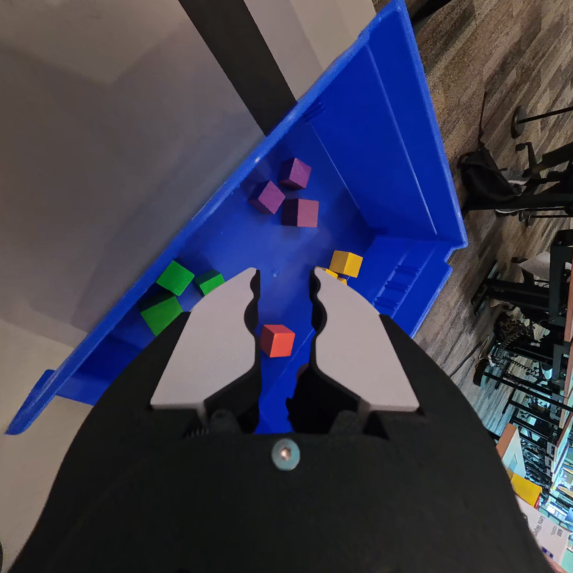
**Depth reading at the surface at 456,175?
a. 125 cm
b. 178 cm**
b

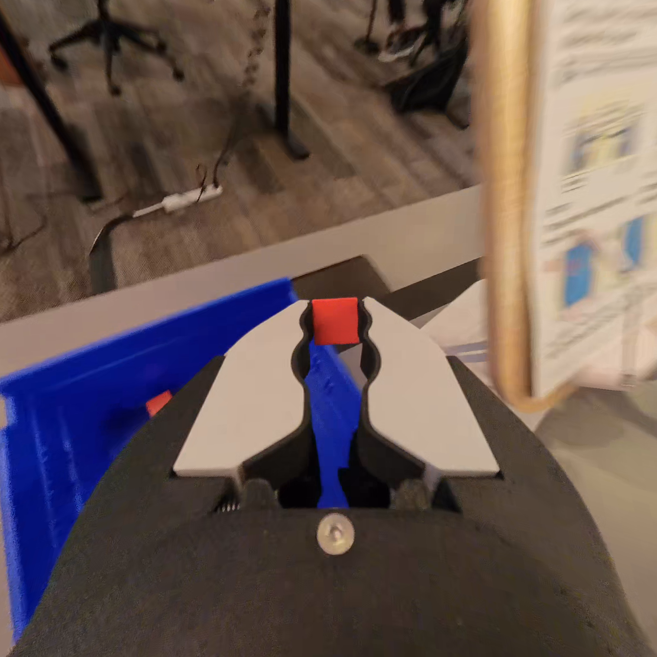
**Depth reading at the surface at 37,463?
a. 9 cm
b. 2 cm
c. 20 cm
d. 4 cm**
c

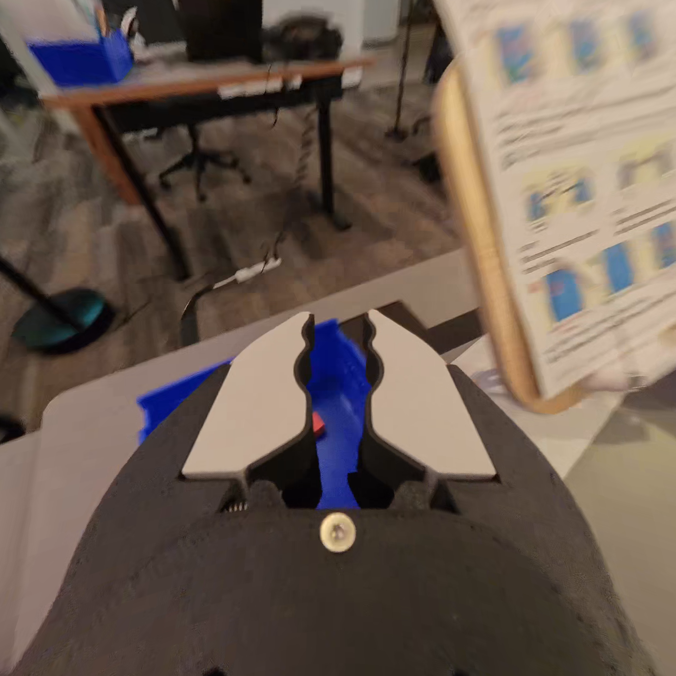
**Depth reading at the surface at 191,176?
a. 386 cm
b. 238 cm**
b

